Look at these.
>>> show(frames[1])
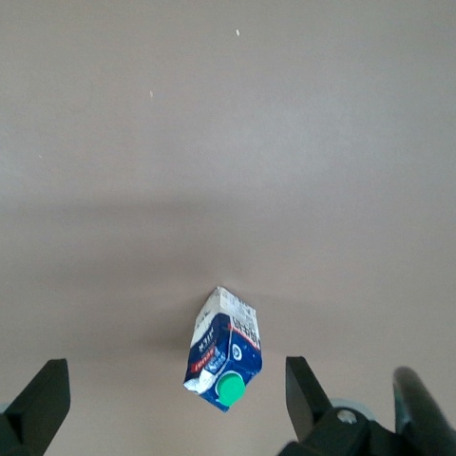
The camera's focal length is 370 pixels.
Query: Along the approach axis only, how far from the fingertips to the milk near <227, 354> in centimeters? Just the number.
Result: 24.4
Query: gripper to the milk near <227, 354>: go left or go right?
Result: right
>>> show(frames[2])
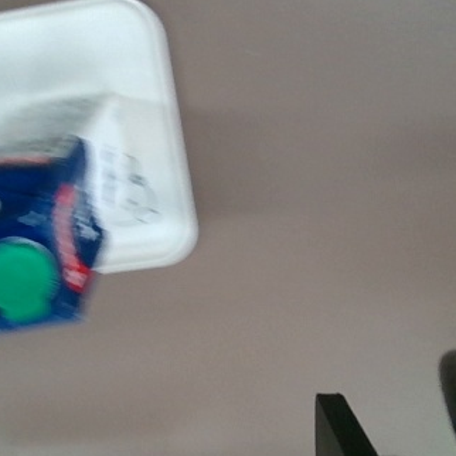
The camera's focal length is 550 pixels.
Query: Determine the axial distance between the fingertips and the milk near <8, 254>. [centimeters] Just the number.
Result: 8.8
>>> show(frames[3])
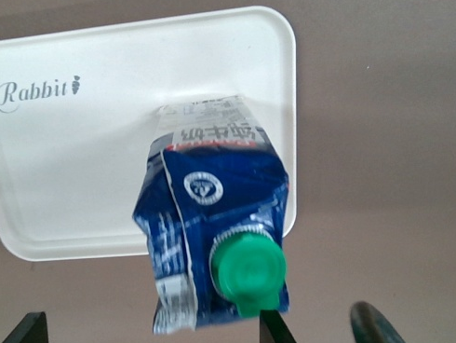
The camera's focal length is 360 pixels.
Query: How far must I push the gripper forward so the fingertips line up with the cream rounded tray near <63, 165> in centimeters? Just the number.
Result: 19.3
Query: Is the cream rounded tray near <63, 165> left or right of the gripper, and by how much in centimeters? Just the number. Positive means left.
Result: 9.7
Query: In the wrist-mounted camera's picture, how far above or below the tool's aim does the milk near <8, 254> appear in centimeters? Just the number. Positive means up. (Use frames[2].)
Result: 2.8
